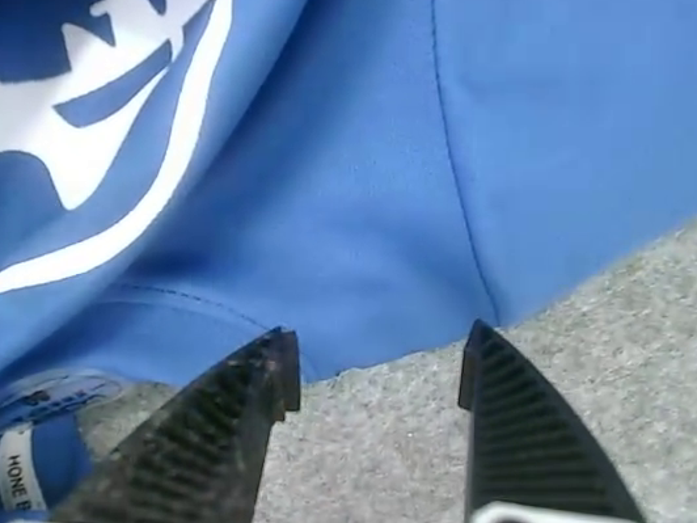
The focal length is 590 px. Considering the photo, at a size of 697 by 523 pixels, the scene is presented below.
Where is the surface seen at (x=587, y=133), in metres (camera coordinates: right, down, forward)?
(0.056, -0.030, 0.143)

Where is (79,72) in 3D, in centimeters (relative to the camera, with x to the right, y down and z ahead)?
(-5.5, -3.9, 12.2)

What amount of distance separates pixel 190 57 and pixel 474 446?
90 millimetres

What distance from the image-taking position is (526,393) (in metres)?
0.107

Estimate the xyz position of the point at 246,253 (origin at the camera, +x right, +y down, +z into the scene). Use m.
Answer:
(-0.025, -0.002, 0.147)

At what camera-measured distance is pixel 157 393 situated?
17.1 cm

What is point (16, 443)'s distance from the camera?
0.531 feet

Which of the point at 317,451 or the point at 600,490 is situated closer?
the point at 600,490

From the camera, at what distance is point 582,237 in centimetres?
15.3

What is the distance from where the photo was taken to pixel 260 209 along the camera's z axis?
0.143 meters

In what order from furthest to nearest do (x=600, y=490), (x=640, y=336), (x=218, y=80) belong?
(x=640, y=336) > (x=218, y=80) > (x=600, y=490)

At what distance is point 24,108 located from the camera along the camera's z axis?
0.121 meters

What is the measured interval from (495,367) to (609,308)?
0.065 metres

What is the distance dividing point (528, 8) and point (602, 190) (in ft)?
0.155

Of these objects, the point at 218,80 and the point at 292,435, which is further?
the point at 292,435

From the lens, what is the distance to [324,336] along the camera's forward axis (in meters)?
0.155

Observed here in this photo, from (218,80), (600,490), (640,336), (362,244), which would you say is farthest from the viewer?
(640,336)

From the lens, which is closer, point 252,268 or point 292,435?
point 252,268

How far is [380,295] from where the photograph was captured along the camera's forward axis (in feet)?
0.497

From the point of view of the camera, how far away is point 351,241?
0.146 m

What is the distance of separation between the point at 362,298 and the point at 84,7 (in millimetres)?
89

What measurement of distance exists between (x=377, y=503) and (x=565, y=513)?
121 mm

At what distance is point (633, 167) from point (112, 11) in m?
0.123
